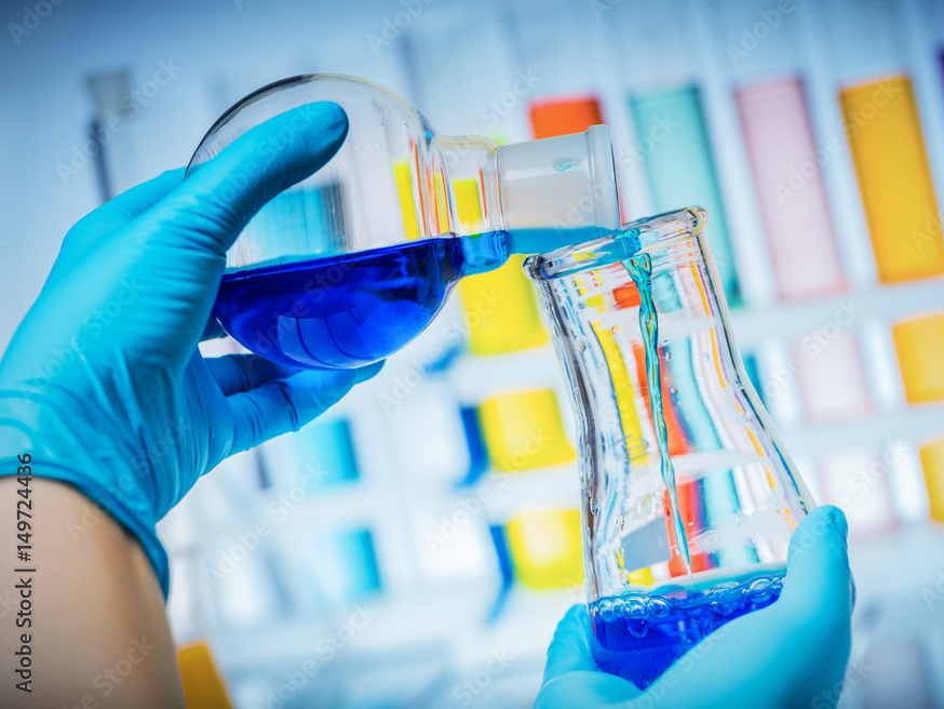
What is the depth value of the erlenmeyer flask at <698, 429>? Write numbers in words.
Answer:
thirty-five centimetres
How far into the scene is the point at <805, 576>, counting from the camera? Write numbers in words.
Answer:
thirty-four centimetres
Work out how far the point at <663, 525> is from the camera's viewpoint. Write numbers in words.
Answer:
thirty-five centimetres
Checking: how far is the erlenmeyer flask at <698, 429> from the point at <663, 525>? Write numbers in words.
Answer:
three centimetres
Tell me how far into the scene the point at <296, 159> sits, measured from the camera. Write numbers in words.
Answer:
thirty-seven centimetres
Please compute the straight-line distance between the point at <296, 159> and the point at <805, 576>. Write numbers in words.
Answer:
twenty centimetres
